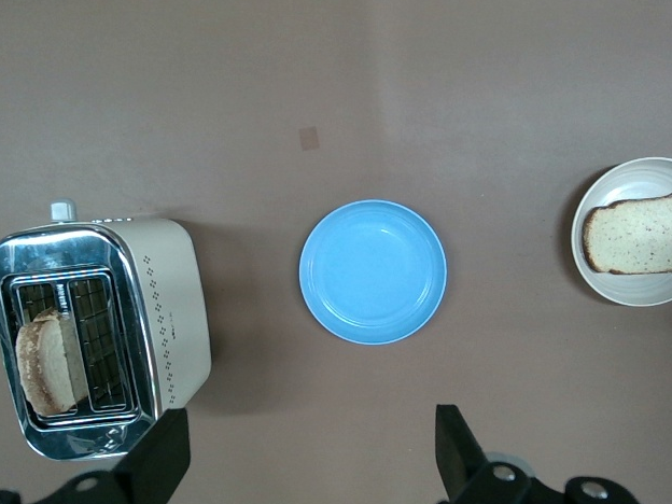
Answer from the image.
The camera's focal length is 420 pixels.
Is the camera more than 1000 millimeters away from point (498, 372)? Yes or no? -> no
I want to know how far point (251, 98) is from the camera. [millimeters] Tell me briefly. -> Looks like 568 millimeters.
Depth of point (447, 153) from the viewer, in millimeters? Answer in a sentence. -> It's about 566 millimeters away.
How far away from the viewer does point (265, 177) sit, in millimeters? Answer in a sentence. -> Its depth is about 579 millimeters.
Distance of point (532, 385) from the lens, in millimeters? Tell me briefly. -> Roughly 598 millimeters from the viewpoint.
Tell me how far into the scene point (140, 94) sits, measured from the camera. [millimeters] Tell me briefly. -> Roughly 573 millimeters.
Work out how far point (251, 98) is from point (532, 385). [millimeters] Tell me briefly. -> 568 millimeters
